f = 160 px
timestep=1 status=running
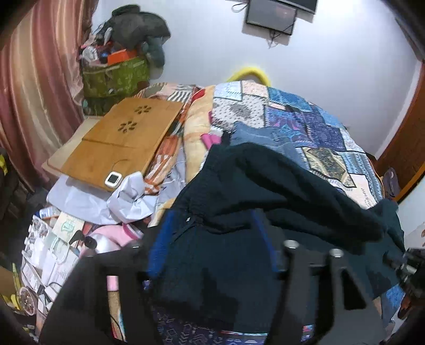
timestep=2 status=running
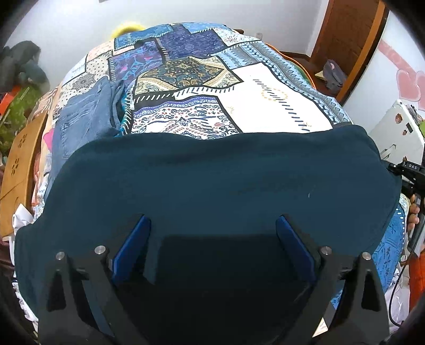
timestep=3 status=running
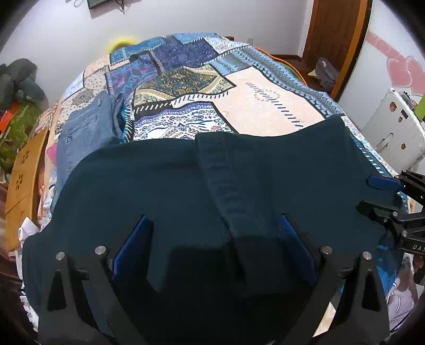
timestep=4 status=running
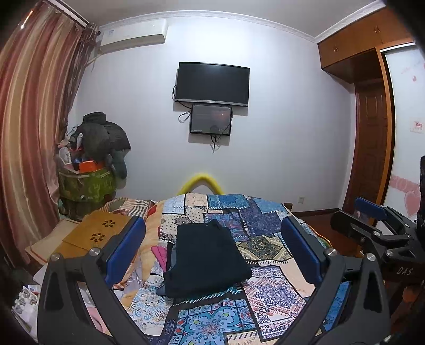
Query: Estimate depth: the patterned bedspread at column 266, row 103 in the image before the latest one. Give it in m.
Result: 0.281 m.
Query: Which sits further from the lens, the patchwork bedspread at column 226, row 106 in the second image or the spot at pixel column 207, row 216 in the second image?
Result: The patchwork bedspread at column 226, row 106 in the second image.
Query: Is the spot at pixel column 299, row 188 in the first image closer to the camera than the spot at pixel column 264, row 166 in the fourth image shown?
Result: Yes.
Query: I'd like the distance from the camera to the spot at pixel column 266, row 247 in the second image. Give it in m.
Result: 0.104 m.
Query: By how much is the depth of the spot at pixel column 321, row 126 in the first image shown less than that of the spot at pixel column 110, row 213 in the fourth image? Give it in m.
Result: 0.191 m.
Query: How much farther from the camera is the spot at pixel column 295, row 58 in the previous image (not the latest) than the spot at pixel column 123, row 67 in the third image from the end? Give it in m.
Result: 1.222 m.
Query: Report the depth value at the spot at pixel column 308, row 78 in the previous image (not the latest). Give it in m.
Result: 1.382 m.
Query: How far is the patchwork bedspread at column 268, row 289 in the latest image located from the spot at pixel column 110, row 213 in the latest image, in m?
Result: 0.903 m.
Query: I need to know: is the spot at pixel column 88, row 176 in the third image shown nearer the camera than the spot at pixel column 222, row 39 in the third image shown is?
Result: Yes.
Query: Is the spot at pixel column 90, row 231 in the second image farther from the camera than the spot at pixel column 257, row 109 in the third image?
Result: No.
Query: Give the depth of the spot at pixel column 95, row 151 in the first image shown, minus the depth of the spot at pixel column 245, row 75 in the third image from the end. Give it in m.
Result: 0.112 m.
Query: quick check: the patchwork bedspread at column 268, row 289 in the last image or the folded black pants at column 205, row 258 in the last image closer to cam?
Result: The patchwork bedspread.
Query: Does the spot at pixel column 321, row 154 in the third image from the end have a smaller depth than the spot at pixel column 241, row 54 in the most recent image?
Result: Yes.
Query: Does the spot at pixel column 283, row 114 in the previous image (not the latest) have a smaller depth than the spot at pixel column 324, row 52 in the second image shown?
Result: Yes.
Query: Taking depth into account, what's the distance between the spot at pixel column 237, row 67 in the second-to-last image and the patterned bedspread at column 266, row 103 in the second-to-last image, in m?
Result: 0.205 m.
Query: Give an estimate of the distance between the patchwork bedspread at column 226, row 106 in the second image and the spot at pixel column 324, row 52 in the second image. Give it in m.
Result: 2.105 m.
